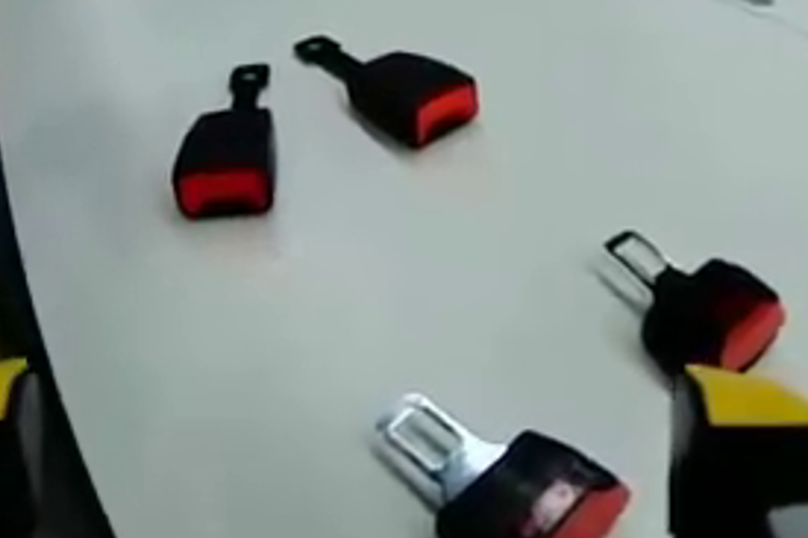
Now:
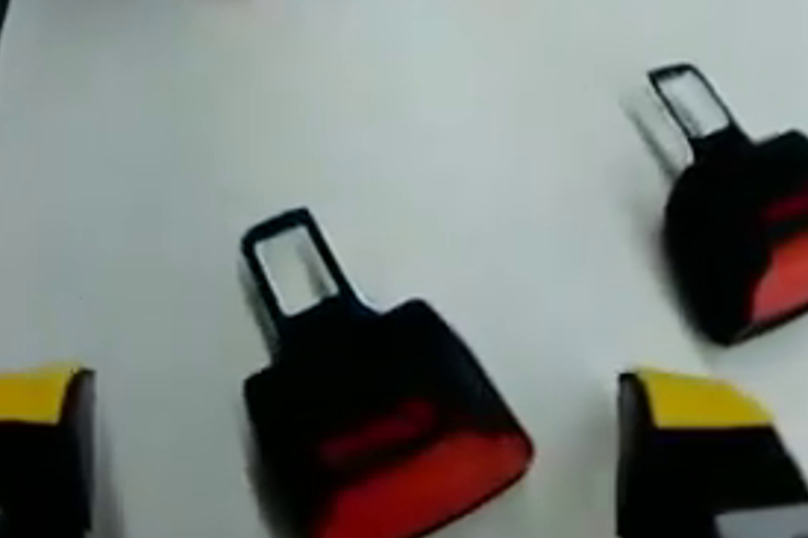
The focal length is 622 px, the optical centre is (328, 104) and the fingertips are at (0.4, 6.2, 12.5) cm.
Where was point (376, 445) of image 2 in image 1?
[547, 516]
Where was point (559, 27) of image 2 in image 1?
[524, 219]
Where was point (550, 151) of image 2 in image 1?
[552, 315]
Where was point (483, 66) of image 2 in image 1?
[481, 261]
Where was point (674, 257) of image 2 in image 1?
[657, 363]
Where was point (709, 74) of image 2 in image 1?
[646, 235]
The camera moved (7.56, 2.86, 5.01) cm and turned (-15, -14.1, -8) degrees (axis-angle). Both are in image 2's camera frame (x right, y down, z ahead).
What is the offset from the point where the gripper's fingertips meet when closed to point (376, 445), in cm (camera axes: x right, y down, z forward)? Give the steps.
Match in image 1: (547, 516)
Lens distortion: too large to triangulate
Depth by eye ≈ 10.2 cm
Right of the camera ≈ 0.9 cm
Down from the camera ≈ 6.3 cm
From the fingertips = (right, down, depth) − fingertips = (0.9, 6.3, 10.2) − (0.4, 6.2, 12.5) = (0.5, 0.1, -2.3) cm
Would the fingertips close on that exact spot? yes
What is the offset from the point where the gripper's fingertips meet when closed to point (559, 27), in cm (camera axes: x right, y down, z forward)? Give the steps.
Match in image 1: (524, 219)
Lens distortion: small
With the camera's turn undone = (524, 219) rotated by (15, 14.1, 8) degrees = (695, 98)
Disparity in x = 695 − 559 = 136 px
Pixels from centre = 695 − 328 = 367 px
Depth = (focal length × move right − pixels from centre × move ahead) / disparity = (622 × 7.56 − 367 × 5.01) / 136 = (4702.32 − 1838.67) / 136 = 2863.65 / 136 = 21.1 cm
Right of the camera ≈ 8.3 cm
Down from the camera ≈ -2.7 cm
From the fingertips = (right, down, depth) − fingertips = (8.3, -2.7, 21.1) − (0.4, 6.2, 12.5) = (7.9, -8.9, 8.6) cm
Would the fingertips close on that exact spot? no
